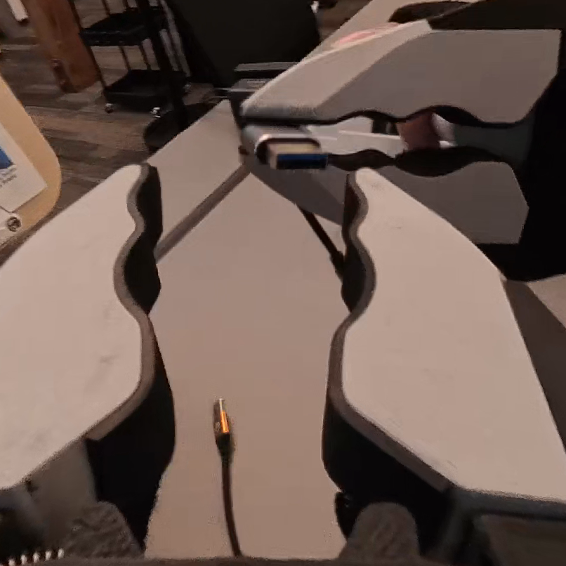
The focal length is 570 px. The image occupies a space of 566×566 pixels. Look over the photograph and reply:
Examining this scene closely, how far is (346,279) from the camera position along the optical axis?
0.10 meters

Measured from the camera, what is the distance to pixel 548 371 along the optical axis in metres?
0.08

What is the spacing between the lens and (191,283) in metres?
0.57

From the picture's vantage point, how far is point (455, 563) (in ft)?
0.24

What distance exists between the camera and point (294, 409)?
1.462 ft

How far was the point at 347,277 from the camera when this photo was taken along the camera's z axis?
10.4 centimetres

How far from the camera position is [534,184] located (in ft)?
0.60
